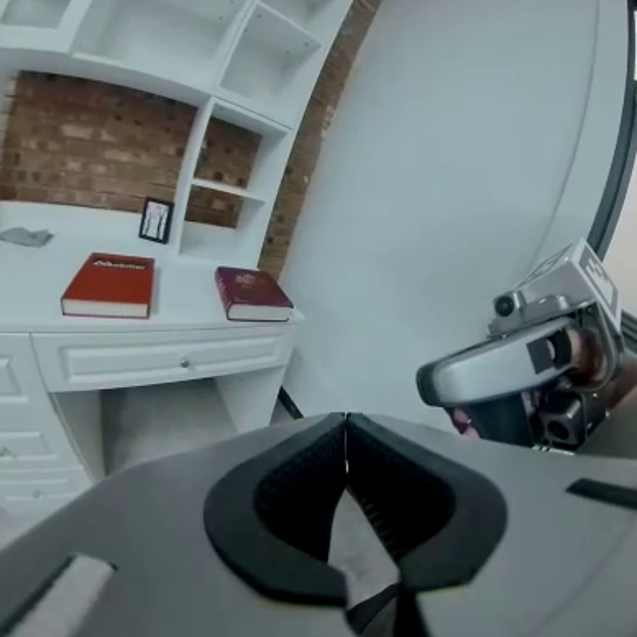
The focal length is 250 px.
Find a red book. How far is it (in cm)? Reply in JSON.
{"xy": [250, 296], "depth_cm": 57.1}
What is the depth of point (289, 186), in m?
1.146
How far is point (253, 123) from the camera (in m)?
0.724
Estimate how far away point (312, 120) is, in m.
1.044
